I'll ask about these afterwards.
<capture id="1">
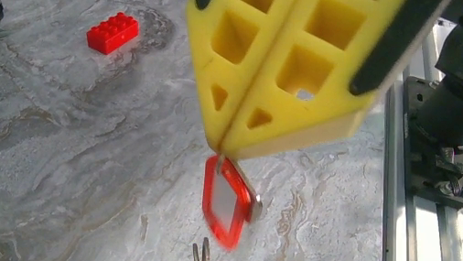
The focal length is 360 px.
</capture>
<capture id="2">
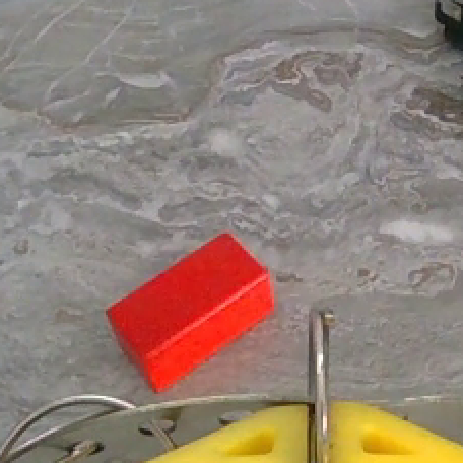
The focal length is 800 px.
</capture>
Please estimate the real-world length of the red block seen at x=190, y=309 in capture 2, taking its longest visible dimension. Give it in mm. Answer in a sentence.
I make the red block seen at x=190, y=309 in capture 2 about 63 mm.

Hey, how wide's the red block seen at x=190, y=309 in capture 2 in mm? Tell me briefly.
39 mm or so.

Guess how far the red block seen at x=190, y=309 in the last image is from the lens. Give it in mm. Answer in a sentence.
The depth is 310 mm.

